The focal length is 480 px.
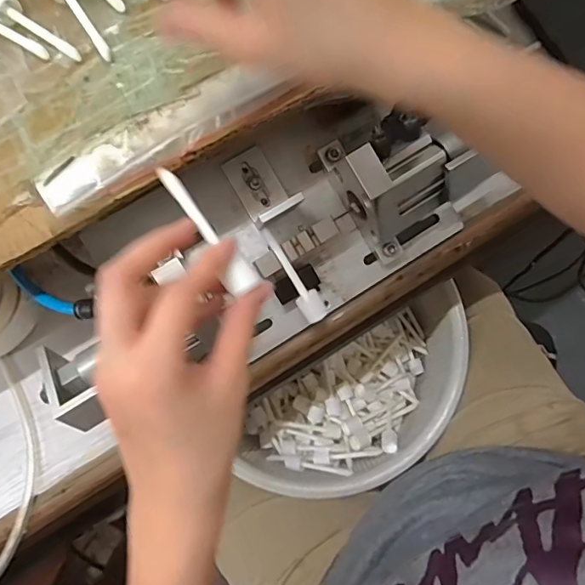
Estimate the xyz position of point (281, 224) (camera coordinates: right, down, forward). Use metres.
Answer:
(-0.009, -0.057, 0.398)

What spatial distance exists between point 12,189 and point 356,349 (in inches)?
17.83

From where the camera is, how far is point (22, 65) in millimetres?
322

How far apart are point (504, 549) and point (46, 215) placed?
0.32 meters

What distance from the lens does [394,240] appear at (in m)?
0.40

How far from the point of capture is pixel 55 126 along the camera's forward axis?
12.30 inches

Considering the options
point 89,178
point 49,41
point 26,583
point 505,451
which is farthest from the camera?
point 26,583

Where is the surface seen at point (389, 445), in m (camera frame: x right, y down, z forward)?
(0.114, 0.177, 0.565)

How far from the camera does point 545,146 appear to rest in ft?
0.80

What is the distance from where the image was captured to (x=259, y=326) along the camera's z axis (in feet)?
1.32

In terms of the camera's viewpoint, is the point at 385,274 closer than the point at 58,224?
No

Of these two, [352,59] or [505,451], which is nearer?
[352,59]

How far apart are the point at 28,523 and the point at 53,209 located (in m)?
0.26

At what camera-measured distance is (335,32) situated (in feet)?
0.66

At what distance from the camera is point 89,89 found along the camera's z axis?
1.038 feet

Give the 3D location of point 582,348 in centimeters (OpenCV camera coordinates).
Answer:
(62.0, 11.6, 102.5)

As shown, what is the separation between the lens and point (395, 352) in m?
0.64

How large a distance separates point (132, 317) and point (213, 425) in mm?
61

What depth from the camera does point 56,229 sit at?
295 mm

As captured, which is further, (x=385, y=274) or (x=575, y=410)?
(x=575, y=410)

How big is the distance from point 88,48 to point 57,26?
1.18 inches

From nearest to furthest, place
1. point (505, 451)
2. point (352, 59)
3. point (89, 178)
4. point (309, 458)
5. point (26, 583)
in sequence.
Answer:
point (352, 59)
point (89, 178)
point (505, 451)
point (309, 458)
point (26, 583)

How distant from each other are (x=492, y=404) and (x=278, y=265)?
319mm
